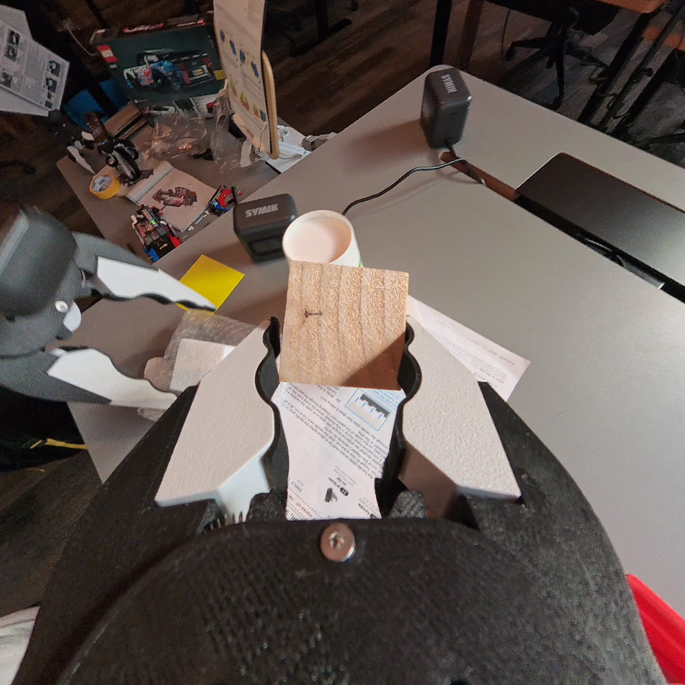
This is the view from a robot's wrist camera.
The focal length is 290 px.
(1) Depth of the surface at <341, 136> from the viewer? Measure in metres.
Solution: It's 0.456 m away.
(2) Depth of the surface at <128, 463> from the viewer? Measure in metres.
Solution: It's 0.068 m away.
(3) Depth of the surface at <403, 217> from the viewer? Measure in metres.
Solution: It's 0.384 m away.
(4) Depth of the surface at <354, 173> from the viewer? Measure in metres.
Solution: It's 0.424 m away.
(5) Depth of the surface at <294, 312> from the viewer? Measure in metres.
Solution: It's 0.116 m away.
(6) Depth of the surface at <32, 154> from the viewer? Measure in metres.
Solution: It's 2.286 m away.
